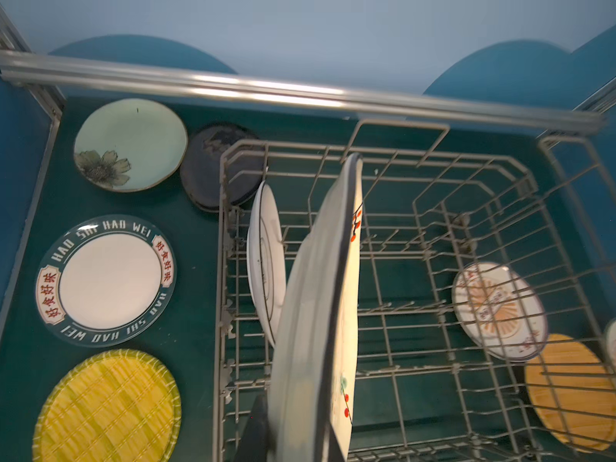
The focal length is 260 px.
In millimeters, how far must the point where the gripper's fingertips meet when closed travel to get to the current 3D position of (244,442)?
29

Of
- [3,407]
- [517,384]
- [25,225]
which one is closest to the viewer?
[3,407]

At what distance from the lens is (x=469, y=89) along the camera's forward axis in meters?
0.627

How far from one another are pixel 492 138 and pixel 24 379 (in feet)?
3.430

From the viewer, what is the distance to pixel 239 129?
0.544m

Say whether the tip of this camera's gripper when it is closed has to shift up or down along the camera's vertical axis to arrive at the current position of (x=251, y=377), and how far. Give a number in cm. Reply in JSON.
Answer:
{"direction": "down", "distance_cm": 14.7}

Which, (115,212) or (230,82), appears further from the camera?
(230,82)

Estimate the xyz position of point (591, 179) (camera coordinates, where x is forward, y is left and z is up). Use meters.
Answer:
(0.708, -0.675, 0.111)

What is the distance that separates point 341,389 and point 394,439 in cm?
42.3

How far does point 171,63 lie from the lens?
1.588ft

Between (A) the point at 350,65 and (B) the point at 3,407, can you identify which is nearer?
(B) the point at 3,407

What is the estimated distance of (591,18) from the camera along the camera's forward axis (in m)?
0.537

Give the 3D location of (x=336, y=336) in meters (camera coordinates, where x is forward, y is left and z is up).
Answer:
(0.073, -0.008, -0.028)

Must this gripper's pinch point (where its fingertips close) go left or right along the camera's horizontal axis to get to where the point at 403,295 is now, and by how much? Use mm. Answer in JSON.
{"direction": "right", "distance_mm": 185}

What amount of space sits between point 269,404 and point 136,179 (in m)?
0.497

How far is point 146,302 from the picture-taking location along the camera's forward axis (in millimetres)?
378

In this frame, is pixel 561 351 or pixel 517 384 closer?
pixel 517 384

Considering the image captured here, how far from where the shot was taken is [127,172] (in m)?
0.452

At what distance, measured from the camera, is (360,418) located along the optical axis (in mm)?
392

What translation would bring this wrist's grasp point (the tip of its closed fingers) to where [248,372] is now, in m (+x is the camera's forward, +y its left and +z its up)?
(0.281, 0.082, -0.141)

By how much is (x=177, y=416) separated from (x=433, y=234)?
545mm

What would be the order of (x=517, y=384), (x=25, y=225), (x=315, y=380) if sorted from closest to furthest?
(x=315, y=380), (x=25, y=225), (x=517, y=384)

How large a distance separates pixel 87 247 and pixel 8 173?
0.176 meters

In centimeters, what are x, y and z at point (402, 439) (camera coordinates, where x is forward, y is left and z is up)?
(39.4, -14.7, -30.7)

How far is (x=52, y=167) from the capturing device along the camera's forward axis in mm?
435

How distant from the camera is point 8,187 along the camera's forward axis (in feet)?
1.273

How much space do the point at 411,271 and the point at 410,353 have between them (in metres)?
0.141
